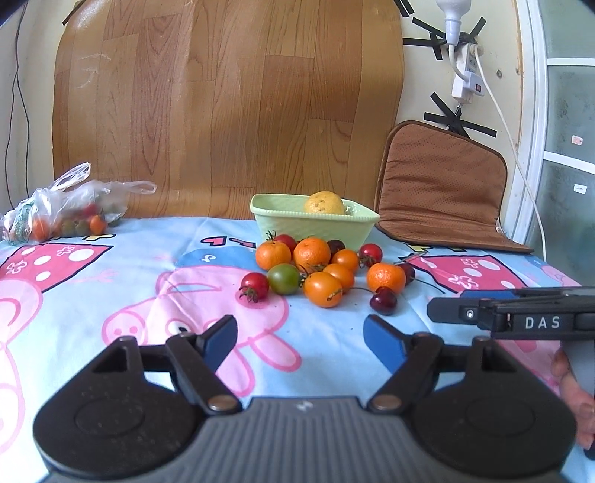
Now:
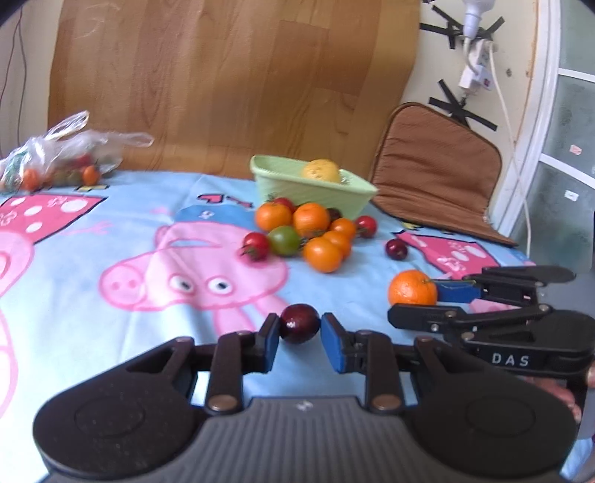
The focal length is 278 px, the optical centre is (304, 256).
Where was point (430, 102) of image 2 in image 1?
[425, 118]
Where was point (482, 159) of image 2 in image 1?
[487, 168]
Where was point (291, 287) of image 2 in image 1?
[291, 325]
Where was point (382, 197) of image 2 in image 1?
[389, 222]
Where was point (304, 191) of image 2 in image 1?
[305, 226]
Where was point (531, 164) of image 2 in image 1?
[536, 164]
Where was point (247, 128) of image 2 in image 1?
[246, 167]
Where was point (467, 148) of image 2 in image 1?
[469, 159]
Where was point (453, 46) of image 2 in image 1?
[440, 57]
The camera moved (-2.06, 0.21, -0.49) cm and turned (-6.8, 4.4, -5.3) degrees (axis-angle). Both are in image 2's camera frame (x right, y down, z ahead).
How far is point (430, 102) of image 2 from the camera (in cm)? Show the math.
Match in image 1: (425, 118)
Lens distortion: too large to triangulate
Depth ≈ 48.8 cm
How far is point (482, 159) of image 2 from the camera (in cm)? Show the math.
Match in image 1: (487, 168)
Lens distortion: too large to triangulate
Depth ≈ 55.8 cm
